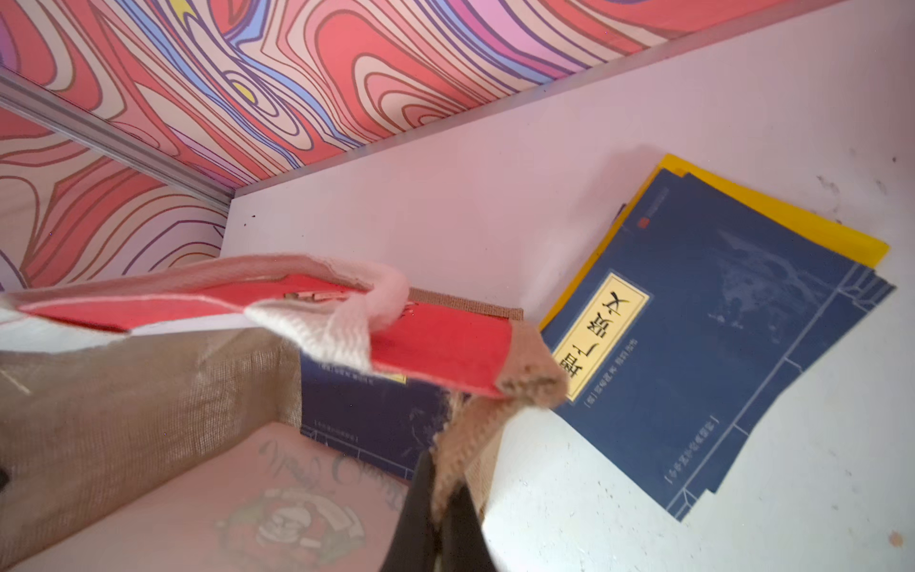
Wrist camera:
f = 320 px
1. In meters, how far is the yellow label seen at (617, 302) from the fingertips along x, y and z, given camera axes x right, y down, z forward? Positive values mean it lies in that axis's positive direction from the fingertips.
(0.136, -0.038, 0.152)
